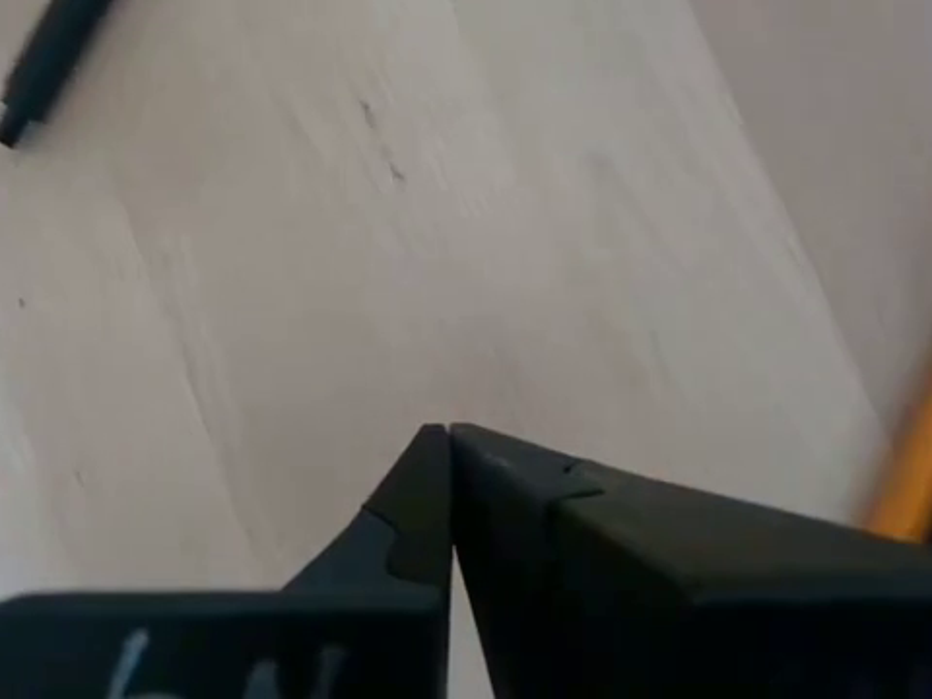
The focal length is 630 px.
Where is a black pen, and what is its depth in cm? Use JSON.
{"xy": [43, 66], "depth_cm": 15.9}
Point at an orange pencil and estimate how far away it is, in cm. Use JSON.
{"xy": [929, 455], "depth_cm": 12.4}
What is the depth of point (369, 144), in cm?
14.8
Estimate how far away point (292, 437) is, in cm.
15.1
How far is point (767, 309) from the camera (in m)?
0.132
